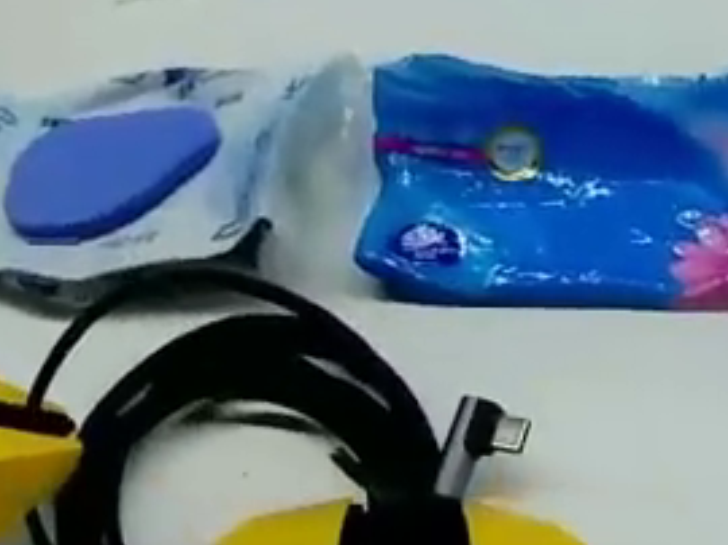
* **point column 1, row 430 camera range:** 12 cm.
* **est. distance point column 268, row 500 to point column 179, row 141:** 14 cm.
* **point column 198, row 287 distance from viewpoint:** 18 cm.
